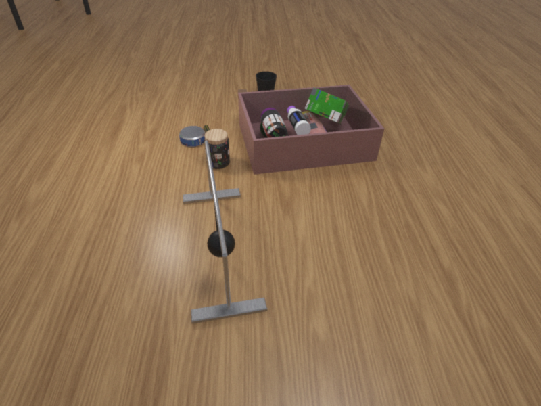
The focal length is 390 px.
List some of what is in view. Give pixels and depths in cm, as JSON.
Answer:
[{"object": "box", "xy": [327, 105], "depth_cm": 122.5}, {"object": "ball", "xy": [216, 243], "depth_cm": 77.3}, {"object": "can", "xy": [192, 136], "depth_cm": 128.4}, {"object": "bottle", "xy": [298, 121], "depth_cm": 120.5}]

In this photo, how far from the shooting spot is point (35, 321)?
2.669ft

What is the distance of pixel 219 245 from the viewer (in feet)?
2.53

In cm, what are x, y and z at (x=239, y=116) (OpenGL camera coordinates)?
(-10.7, 30.2, -137.0)

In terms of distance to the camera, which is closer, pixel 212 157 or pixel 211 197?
pixel 211 197

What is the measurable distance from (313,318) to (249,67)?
129.3cm

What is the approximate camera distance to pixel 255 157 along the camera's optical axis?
1.16 m

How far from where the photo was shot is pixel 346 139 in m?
1.19

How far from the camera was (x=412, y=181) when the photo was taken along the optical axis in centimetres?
119.2

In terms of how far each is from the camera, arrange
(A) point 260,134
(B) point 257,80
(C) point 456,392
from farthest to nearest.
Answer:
(B) point 257,80 → (A) point 260,134 → (C) point 456,392

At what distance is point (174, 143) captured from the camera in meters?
1.31

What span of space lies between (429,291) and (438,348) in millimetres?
139

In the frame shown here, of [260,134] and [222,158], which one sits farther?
[260,134]

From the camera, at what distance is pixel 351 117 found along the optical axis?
1401mm

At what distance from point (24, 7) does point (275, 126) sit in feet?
6.91

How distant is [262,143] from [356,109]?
41.3cm

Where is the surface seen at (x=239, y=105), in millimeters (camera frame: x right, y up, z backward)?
(-104, 329, -1336)

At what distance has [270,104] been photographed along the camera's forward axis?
1.38 meters
